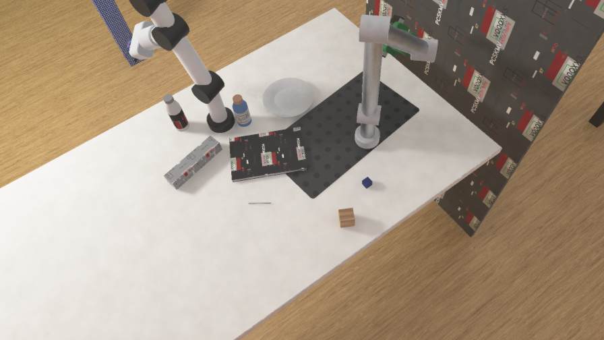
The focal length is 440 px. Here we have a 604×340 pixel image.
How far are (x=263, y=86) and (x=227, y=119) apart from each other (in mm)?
199

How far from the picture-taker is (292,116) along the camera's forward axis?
1.426 meters

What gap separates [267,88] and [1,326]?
1.030 m

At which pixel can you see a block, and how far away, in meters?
(346, 217), 1.192 meters

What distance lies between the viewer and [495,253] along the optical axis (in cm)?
208.7

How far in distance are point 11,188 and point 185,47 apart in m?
0.750

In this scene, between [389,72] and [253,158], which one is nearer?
[253,158]

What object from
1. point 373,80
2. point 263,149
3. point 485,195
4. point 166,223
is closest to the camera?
point 373,80

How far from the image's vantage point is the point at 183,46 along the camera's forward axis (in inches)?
46.35

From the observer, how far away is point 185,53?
3.912 feet

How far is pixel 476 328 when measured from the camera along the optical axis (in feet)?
6.302

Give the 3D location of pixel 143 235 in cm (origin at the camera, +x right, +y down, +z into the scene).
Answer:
(-46.0, 19.0, 126.3)

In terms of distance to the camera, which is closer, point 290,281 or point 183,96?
point 290,281

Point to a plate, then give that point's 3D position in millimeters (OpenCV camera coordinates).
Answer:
[288,97], at (-47, -246, 1484)

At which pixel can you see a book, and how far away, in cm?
(267, 154), 135.7 cm

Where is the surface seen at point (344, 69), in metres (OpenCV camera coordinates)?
(0.148, -0.355, 1.535)

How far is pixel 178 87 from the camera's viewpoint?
282.5 cm

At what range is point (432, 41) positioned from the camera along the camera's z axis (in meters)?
1.151

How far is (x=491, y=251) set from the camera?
6.869 ft

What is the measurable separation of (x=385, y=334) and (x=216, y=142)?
1184 mm

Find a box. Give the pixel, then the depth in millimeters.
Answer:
(193, 162), 1334 millimeters
